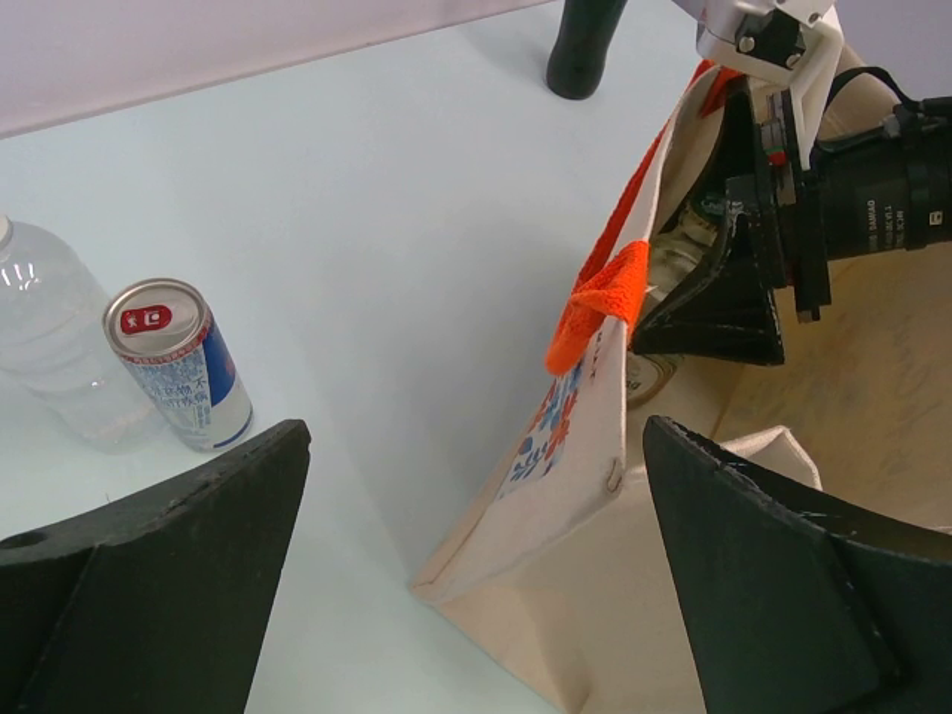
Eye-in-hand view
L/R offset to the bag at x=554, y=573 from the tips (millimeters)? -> right: 49 millimeters
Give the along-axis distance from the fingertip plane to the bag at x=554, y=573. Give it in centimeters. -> 5.0 centimeters
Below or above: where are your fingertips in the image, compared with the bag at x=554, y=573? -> above
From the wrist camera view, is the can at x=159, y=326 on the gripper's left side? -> yes
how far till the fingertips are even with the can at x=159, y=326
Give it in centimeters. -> 12.8 centimeters
